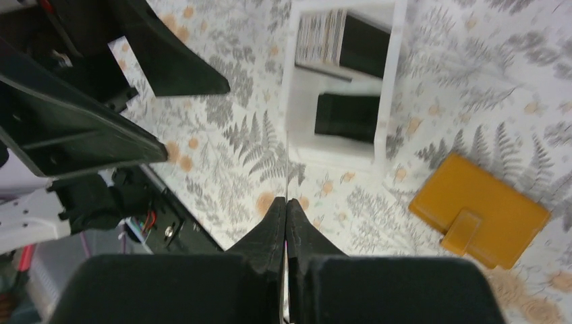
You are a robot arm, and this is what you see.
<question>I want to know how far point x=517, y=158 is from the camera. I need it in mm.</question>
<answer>Maybe 295 millimeters.</answer>
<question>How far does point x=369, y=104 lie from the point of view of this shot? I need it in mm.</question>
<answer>I'd say 352 millimeters.</answer>
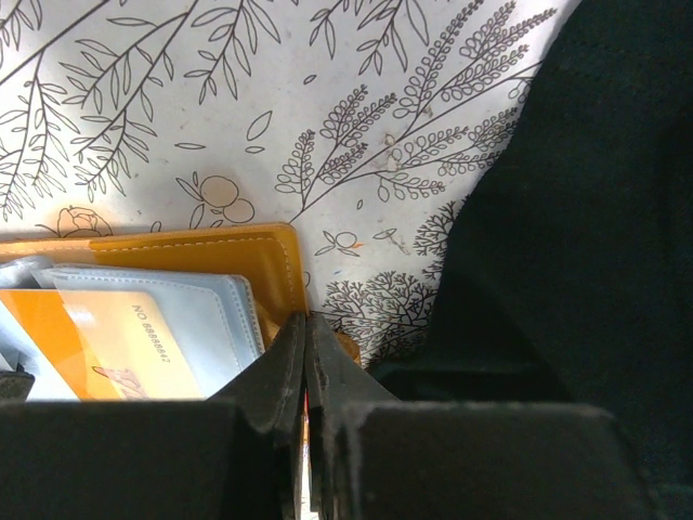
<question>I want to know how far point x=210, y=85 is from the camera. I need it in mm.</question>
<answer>Maybe 102 millimeters.</answer>
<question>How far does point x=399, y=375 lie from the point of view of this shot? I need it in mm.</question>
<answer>I'd say 156 millimeters.</answer>
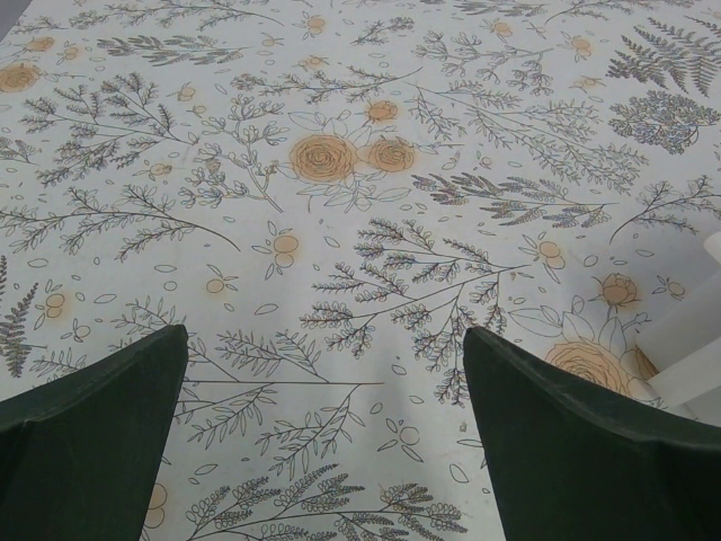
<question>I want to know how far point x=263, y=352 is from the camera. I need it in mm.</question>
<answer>Maybe 219 millimeters.</answer>
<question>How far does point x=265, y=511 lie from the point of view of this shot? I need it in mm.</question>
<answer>I'd say 184 millimeters.</answer>
